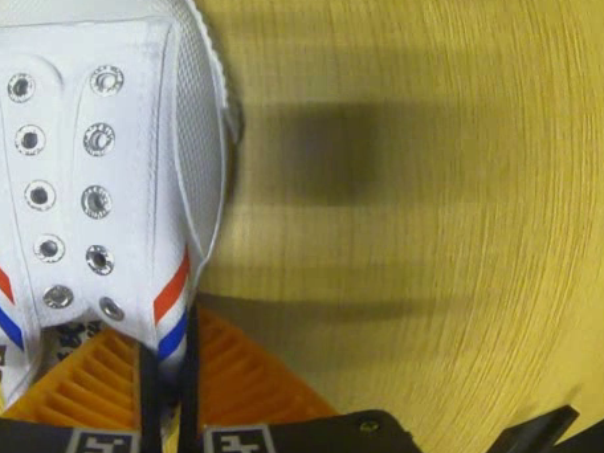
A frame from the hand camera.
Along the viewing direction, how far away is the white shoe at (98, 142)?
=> 10.0 cm.
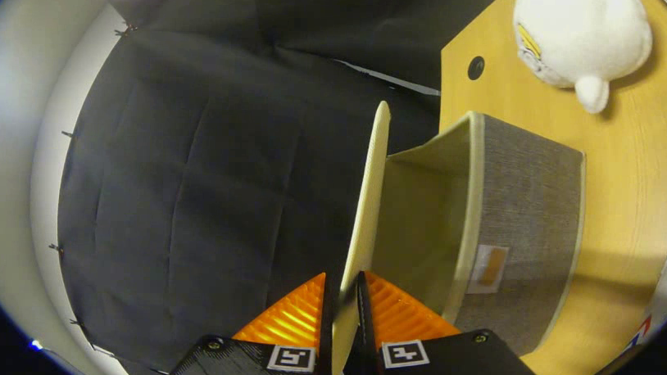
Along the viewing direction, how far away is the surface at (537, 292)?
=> 16.2 cm.
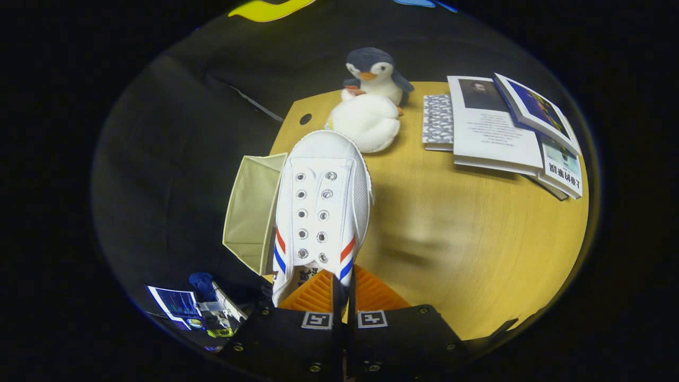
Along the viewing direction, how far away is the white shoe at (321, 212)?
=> 12.1 cm.
